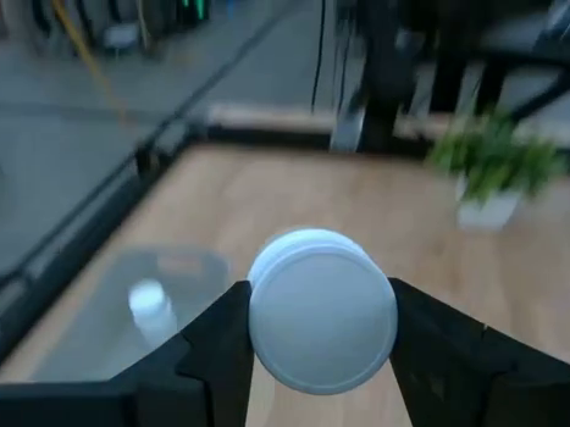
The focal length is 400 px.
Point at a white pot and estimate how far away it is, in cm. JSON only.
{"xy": [487, 215], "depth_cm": 52.8}
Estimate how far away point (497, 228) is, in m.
0.55
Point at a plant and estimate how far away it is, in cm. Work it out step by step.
Location: (503, 162)
Opposite edges: (465, 128), (529, 195)
Span in pixels = √((529 - 465)² + (195 - 128)²) = 93 px
Physical span ≈ 11.3 cm
Depth = focal length · physical span / span in pixels = 400 · 11.3 / 93 = 48.6 cm
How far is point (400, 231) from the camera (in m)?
0.57
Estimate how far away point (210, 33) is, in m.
4.69
